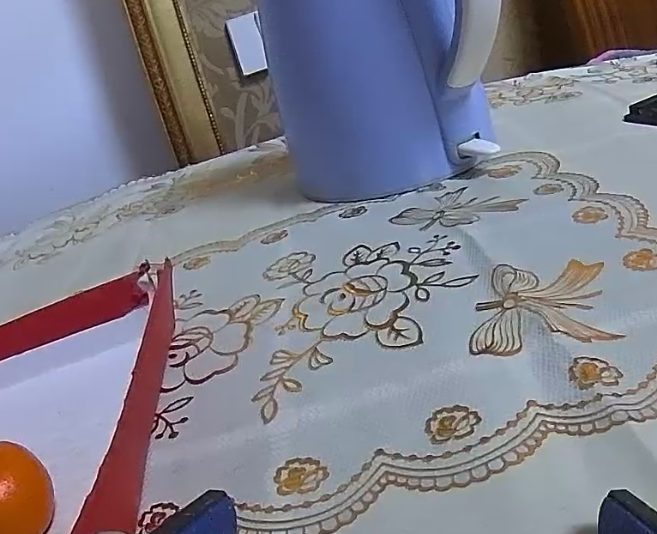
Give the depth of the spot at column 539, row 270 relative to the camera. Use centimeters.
27.2 centimeters.
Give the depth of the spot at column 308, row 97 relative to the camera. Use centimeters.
41.5 centimeters.
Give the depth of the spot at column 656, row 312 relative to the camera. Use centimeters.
22.0 centimeters.
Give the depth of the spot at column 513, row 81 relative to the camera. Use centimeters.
63.1 centimeters.
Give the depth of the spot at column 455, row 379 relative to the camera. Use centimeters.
22.3 centimeters.
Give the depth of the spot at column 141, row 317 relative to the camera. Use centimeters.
32.1 centimeters.
